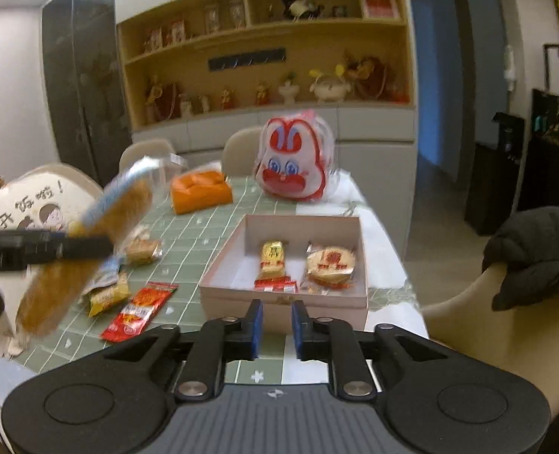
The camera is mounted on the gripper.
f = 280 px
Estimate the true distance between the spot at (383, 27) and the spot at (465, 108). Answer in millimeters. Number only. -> 1904
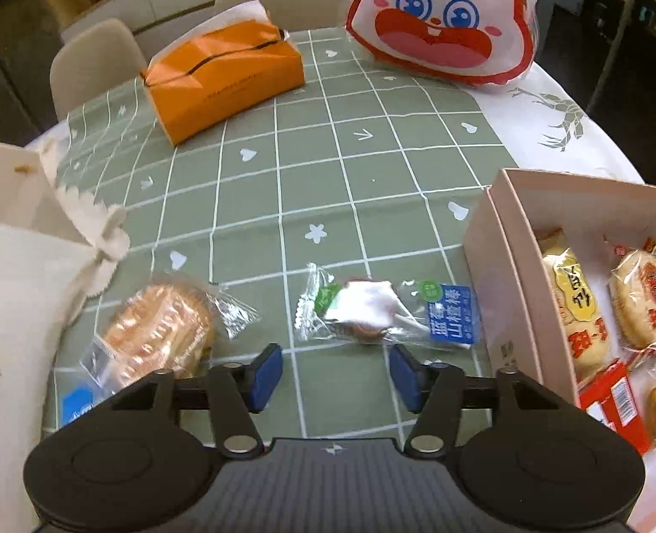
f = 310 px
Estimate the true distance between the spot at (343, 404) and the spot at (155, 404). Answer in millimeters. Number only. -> 111
